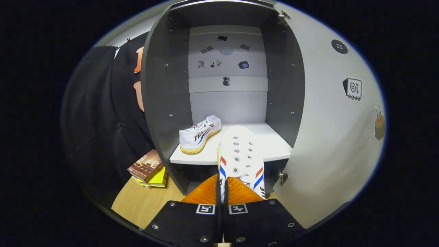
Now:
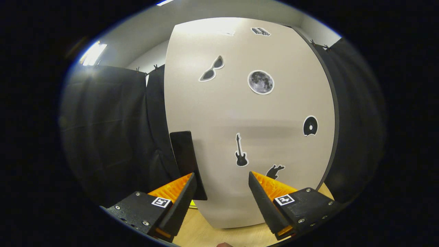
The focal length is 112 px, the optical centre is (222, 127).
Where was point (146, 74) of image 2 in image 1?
[118, 47]
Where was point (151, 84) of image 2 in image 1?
[119, 55]
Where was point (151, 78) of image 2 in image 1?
[121, 50]
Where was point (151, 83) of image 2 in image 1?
[119, 55]
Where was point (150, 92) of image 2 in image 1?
[117, 63]
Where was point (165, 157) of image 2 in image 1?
[127, 131]
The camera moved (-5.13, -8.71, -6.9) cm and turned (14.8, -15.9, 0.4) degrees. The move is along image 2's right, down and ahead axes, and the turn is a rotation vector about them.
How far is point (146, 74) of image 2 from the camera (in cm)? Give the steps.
Match in image 1: (118, 47)
Lens distortion: too large to triangulate
Depth by eye: about 98.2 cm
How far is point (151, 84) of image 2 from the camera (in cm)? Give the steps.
Match in image 1: (119, 55)
Lens distortion: too large to triangulate
Depth by eye: about 96.5 cm
